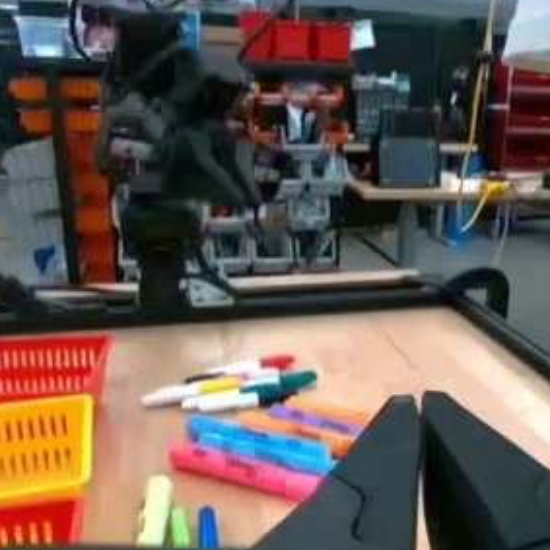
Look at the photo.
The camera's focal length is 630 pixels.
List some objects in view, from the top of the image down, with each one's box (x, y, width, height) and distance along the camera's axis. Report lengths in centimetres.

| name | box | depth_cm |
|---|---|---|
| red storage bin | [274, 19, 39, 43] | 228.2 |
| red storage bin | [315, 23, 37, 39] | 231.2 |
| green marker | [239, 369, 78, 24] | 58.1 |
| white marker | [181, 385, 111, 29] | 53.7 |
| orange marker | [237, 410, 119, 49] | 46.7 |
| blue marker | [187, 414, 143, 47] | 48.0 |
| blue marker | [198, 433, 136, 41] | 44.1 |
| pink marker | [169, 439, 152, 62] | 44.6 |
| yellow highlighter | [136, 474, 37, 74] | 37.7 |
| blue marker | [198, 505, 22, 43] | 38.8 |

